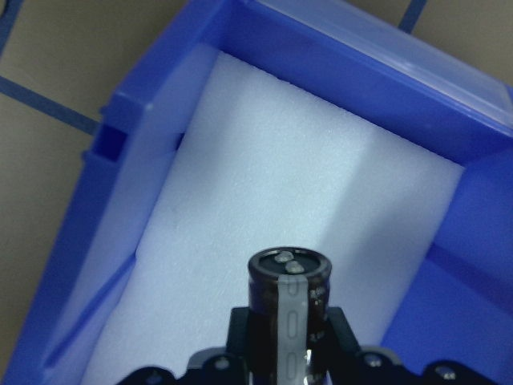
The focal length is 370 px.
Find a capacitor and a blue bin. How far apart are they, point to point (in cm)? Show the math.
Capacitor: at (289, 277), depth: about 13.1 cm
Blue bin: at (323, 46), depth: about 20.2 cm
Offset in the image plane: about 11.2 cm
Depth offset = 20.2 - 13.1 = 7.1 cm
Straight-line distance = sqrt(offset in the image plane^2 + depth offset^2) = sqrt(11.2^2 + 7.1^2) = 13.3 cm
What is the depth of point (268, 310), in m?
0.13
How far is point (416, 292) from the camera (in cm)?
27.7
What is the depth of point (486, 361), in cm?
20.9
